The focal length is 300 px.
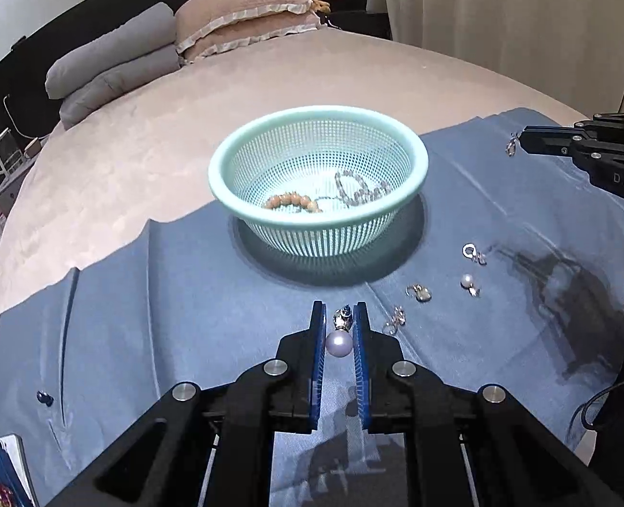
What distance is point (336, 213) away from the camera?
20.5cm

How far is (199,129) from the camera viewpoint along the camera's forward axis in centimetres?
50.4

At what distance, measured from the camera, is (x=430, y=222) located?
296 millimetres

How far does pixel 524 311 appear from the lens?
216mm

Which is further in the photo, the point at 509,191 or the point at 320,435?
the point at 509,191

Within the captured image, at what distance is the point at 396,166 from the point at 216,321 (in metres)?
0.241

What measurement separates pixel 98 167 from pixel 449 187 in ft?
2.194

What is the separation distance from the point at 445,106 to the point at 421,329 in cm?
44.0

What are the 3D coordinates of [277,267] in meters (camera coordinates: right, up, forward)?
(-0.033, -0.014, 0.278)

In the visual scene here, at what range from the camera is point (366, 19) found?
1.345 m

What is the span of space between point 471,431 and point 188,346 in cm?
23.0

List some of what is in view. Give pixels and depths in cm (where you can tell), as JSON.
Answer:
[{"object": "pearl earring", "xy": [339, 342], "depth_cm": 11.4}, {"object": "blue cloth", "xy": [146, 310], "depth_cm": 24.9}, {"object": "hoop", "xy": [470, 252]}, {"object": "dark stud", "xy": [45, 399]}, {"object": "small silver earring", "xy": [512, 145]}, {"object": "grey chain", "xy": [362, 192]}]

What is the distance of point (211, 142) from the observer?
45.5 centimetres

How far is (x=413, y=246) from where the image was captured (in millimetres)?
279

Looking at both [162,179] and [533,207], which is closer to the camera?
[533,207]

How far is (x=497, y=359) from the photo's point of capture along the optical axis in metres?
0.196

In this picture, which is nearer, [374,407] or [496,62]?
[374,407]

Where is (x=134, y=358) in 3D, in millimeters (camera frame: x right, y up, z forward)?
(-170, -101, 232)
